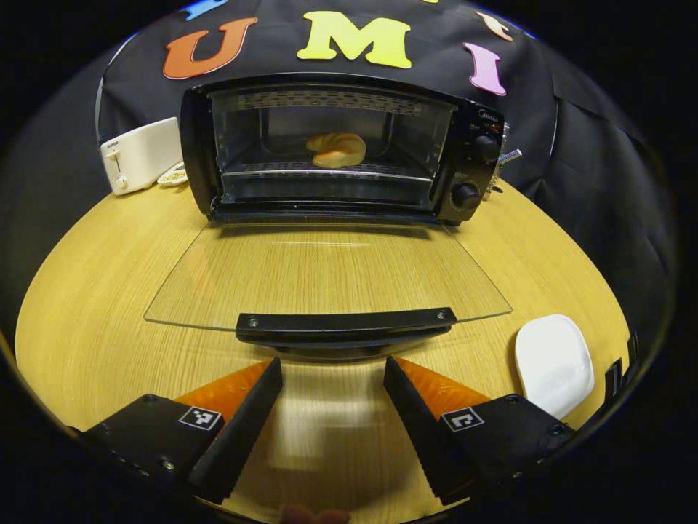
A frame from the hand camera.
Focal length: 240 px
Question: What's the z-distance of the small dish near 172,174 from the camera?
A) 165.3 cm B) 34.5 cm C) 98.0 cm D) 58.1 cm
Answer: B

Question: In terms of depth, which comes first from the camera: the spot at 528,266 or the spot at 276,279?
A) the spot at 276,279 B) the spot at 528,266
Answer: A

Question: Work out how far the black electric oven near 341,149 is from the camera's viewpoint.
A) 6.3 cm B) 22.9 cm C) 12.0 cm D) 43.6 cm
Answer: B

Question: Give me the depth of the spot at 473,257.
A) 23.6 cm B) 48.8 cm
Answer: A

